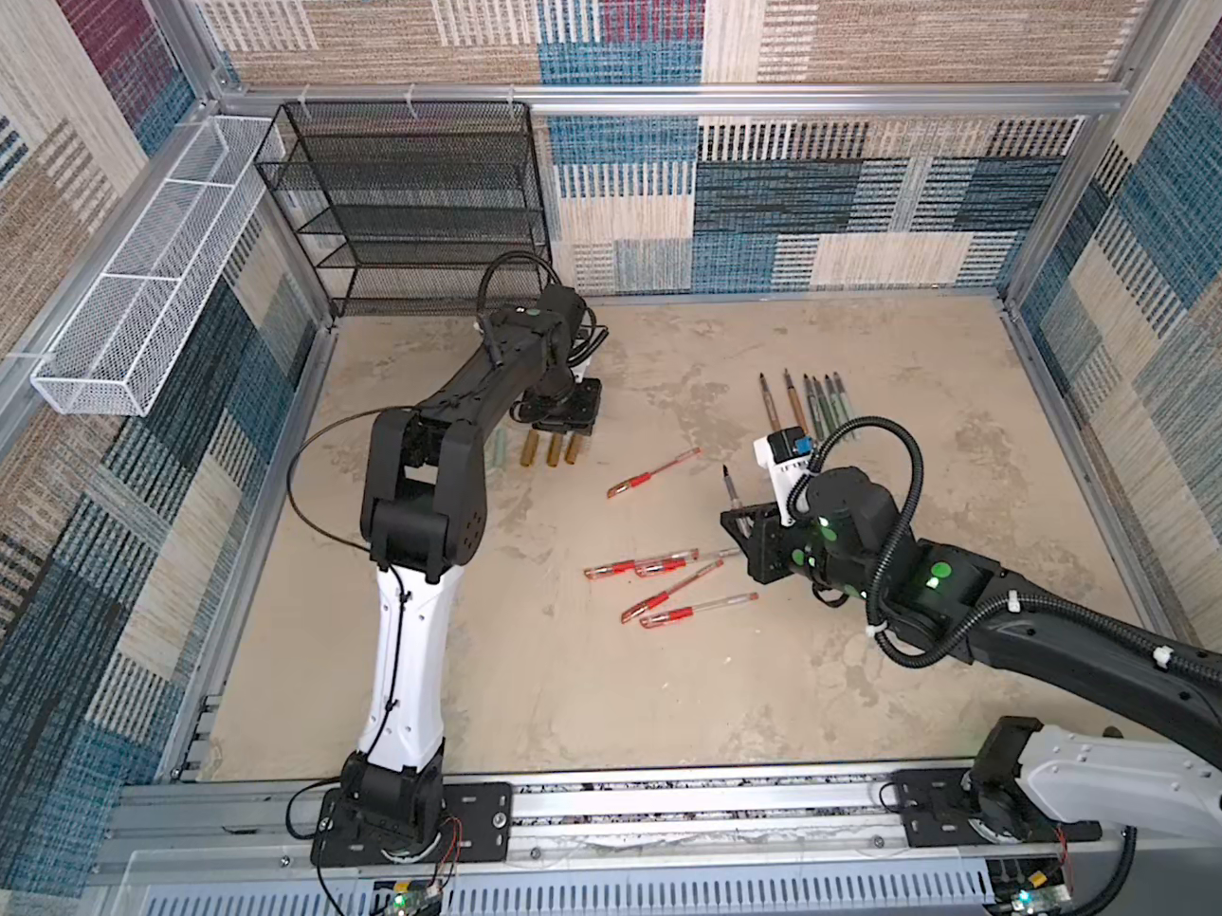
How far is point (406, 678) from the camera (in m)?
0.630
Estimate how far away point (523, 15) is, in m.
0.886
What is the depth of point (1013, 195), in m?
1.116
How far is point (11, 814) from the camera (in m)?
0.646
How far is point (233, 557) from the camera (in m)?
0.991
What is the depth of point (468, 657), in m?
0.863
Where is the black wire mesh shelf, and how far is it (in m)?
(443, 204), 1.114 m
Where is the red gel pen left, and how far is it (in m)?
(637, 569), 0.921 m
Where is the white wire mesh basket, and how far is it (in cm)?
(109, 353), 71.3 cm
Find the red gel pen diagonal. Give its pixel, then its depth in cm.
(657, 599), 90.2 cm
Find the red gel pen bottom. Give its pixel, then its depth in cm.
(668, 614), 88.7 cm
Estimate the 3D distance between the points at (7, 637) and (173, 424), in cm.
28.5
